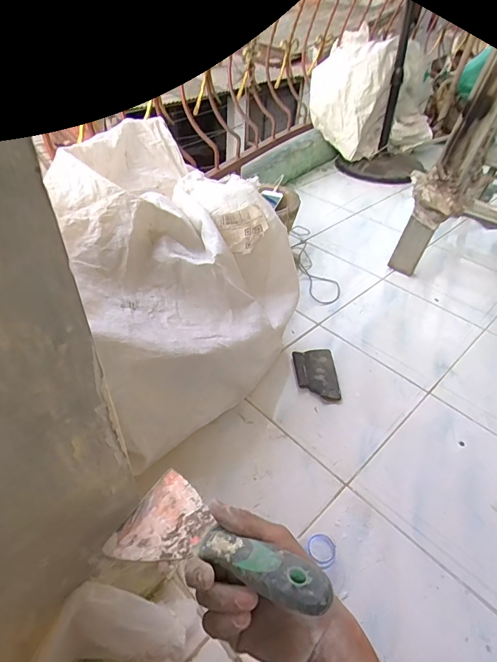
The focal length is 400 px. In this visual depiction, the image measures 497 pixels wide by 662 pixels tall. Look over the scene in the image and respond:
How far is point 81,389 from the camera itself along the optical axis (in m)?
0.273

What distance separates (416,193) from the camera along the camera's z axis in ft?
3.402

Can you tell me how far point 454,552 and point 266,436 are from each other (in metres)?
0.351

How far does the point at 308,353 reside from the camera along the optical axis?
928mm

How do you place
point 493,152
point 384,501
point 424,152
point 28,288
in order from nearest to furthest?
point 28,288, point 384,501, point 493,152, point 424,152

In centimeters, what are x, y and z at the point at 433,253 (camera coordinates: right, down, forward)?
(63.3, -26.5, 137.3)

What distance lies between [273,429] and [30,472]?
0.550 meters

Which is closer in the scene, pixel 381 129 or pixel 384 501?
pixel 384 501

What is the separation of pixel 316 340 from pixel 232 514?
2.189ft

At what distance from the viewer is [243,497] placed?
666mm

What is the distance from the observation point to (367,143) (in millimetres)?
1633

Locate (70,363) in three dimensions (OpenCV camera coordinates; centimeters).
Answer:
(-11.2, 2.1, 25.3)

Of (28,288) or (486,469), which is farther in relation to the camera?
(486,469)

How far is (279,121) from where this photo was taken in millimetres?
1539

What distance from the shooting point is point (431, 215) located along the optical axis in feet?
3.358

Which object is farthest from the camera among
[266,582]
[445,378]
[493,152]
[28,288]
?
[493,152]

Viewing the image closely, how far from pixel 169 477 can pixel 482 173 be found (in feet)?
4.437

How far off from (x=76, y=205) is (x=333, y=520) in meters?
0.700

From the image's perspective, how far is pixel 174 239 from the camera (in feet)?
2.543

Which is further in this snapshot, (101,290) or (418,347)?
(418,347)

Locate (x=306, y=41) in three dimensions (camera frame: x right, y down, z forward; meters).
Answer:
(0.216, -1.088, 1.509)

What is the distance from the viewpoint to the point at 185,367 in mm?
649

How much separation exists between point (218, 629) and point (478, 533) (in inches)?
20.79
